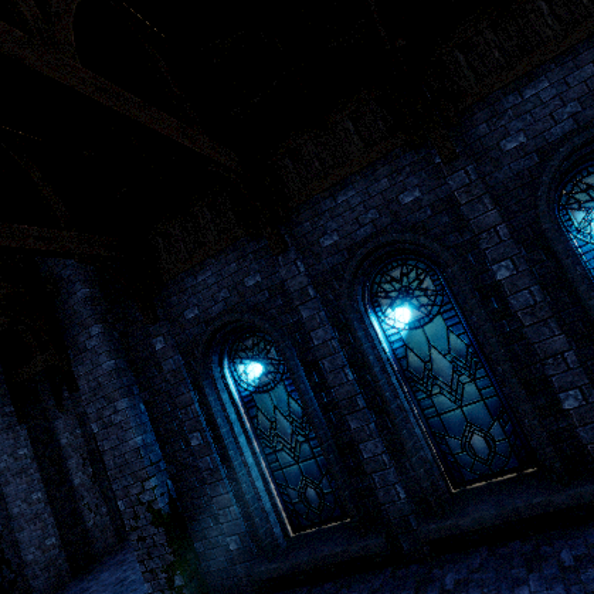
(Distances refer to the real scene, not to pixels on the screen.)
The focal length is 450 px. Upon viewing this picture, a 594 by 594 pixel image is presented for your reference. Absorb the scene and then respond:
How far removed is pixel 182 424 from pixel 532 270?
21.5 ft

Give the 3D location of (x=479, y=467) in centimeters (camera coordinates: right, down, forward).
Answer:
(280, 262, 717)

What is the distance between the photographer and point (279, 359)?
833 cm

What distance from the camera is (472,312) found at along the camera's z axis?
6642mm

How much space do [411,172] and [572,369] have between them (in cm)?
357

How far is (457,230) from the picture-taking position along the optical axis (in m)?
6.85

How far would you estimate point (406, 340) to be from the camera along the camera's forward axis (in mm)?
7525

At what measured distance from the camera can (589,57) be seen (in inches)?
245

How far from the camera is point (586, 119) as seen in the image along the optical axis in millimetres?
6251

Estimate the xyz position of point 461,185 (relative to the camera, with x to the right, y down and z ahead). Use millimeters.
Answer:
(2400, -1648, 6754)

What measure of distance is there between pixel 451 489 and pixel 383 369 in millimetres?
2147

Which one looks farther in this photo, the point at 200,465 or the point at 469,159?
the point at 200,465

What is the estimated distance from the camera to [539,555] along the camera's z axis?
6087mm

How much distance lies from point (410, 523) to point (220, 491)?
335cm

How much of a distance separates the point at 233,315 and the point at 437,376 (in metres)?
3.53

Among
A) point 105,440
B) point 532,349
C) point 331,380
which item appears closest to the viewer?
point 532,349

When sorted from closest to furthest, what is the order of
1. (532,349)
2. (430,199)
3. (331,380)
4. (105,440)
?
(532,349), (430,199), (331,380), (105,440)

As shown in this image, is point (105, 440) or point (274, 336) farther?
point (105, 440)

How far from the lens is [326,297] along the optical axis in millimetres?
7585

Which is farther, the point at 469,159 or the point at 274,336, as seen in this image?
the point at 274,336

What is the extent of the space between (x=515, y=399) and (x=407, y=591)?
3.08 m

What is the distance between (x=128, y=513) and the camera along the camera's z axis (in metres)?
8.52

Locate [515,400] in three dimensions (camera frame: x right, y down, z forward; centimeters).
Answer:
(306, 146, 656)
